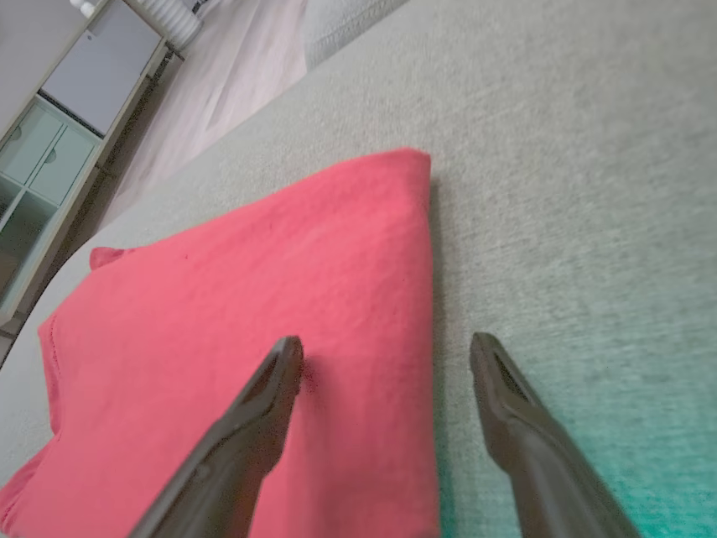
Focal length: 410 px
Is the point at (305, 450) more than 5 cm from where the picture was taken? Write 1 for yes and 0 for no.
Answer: 1
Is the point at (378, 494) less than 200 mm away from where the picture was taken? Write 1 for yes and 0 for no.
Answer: 1
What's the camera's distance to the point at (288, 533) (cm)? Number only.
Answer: 9.3
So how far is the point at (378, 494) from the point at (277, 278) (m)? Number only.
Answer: 0.074
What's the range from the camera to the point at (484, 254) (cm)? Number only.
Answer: 11.9
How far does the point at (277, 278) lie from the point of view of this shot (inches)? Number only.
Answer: 5.3
